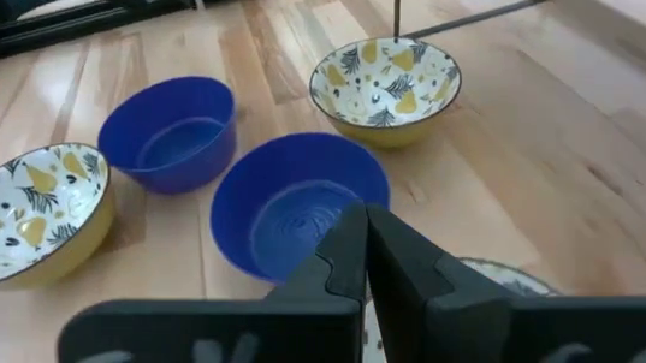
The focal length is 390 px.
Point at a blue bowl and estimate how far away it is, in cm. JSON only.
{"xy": [169, 132], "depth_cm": 38.7}
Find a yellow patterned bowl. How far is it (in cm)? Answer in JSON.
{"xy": [27, 224], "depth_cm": 30.7}
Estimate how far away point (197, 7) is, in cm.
58.4
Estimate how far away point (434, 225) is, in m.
0.282
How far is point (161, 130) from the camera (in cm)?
38.5
